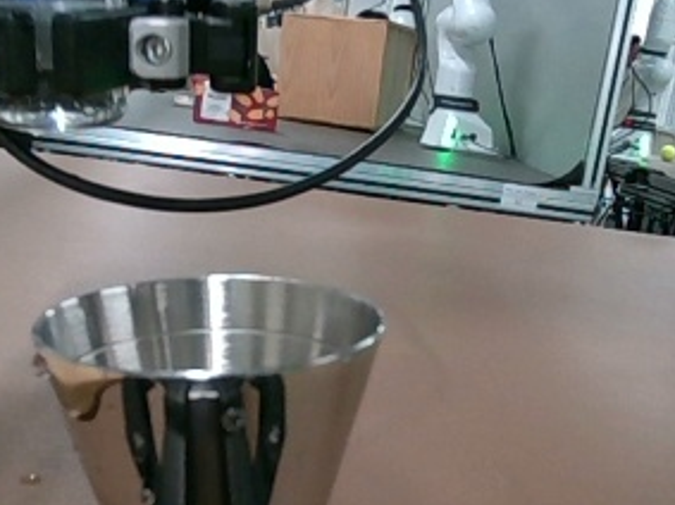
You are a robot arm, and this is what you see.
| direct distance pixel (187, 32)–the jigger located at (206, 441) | 17.7 centimeters |
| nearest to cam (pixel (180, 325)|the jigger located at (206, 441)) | the jigger located at (206, 441) |
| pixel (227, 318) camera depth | 14.8 centimeters |
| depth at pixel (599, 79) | 202.3 centimeters |
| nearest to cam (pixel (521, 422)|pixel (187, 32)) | pixel (187, 32) |
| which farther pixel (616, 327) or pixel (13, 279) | pixel (616, 327) |
